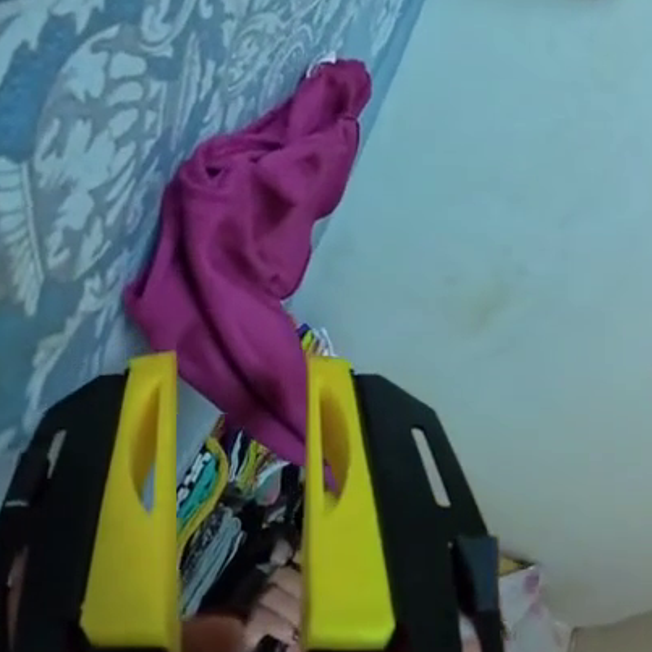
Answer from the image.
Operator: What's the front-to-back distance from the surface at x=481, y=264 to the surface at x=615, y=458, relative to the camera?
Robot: The surface at x=615, y=458 is 0.47 m farther back.
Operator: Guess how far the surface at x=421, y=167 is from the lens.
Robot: Somewhere near 1.75 m.
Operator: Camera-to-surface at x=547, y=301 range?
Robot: 1.96 m from the camera.
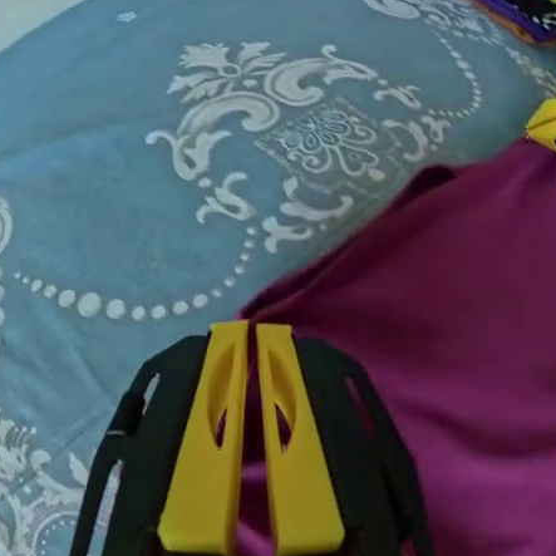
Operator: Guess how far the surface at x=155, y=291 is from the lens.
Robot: Somewhere near 0.43 m.
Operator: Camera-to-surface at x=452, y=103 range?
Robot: 0.60 m from the camera.
